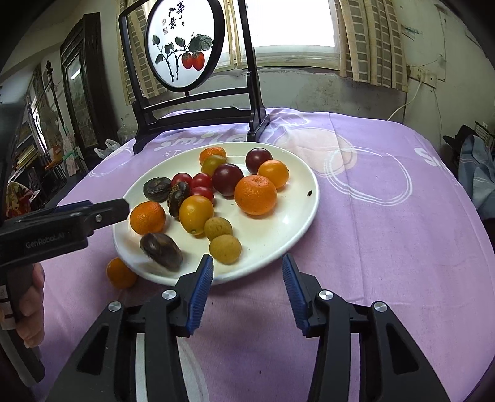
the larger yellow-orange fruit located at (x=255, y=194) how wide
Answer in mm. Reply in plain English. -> 46 mm
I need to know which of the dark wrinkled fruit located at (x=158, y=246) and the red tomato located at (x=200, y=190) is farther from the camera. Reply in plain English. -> The red tomato is more distant.
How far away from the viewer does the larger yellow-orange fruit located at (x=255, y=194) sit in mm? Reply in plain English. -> 192 mm from the camera.
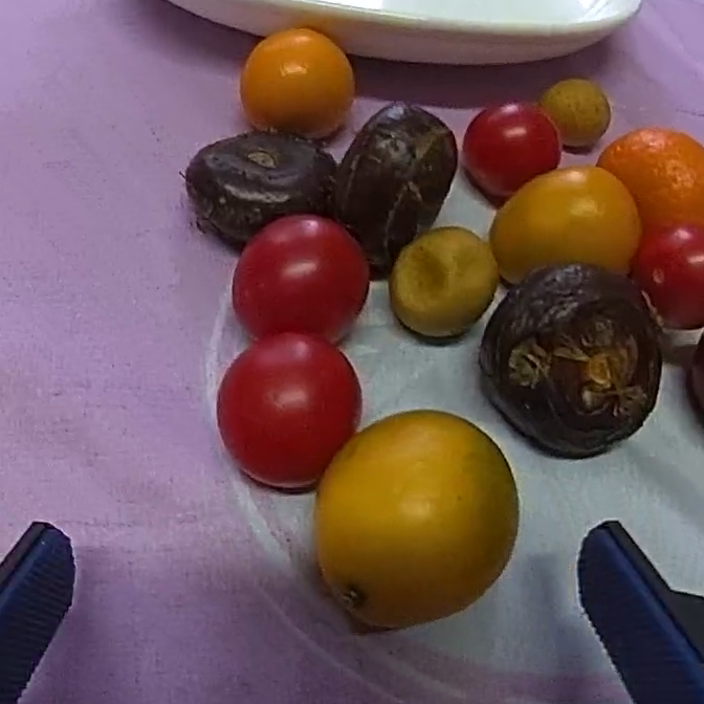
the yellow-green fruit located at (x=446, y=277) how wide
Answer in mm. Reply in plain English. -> 24 mm
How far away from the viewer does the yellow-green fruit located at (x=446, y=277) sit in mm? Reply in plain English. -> 146 mm from the camera.
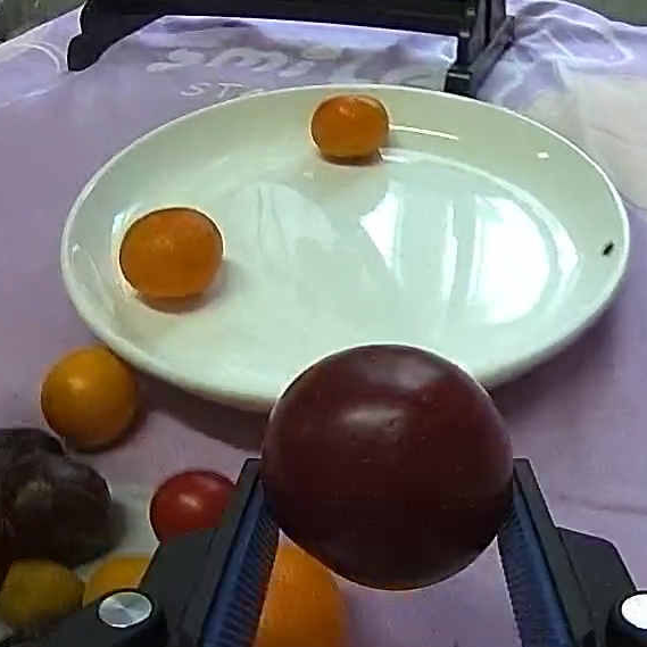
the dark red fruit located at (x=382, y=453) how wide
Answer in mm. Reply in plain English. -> 38 mm
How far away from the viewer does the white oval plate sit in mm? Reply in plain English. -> 333 mm from the camera.
